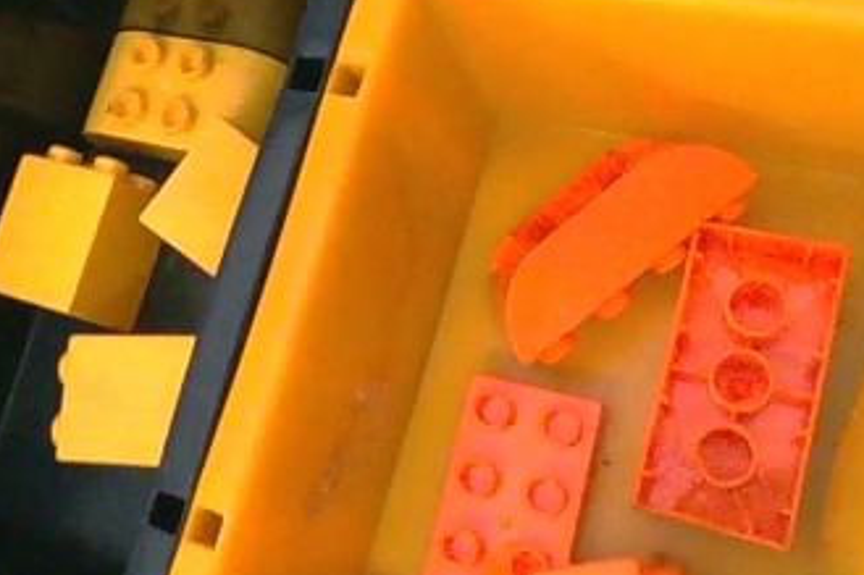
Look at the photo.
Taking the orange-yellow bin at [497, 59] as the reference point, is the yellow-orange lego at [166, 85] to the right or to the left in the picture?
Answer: Left
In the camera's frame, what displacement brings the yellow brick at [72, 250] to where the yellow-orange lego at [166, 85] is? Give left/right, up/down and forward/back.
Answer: Right 0.022 m / up 0.046 m / forward 0.017 m
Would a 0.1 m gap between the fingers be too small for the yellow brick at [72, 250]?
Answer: No
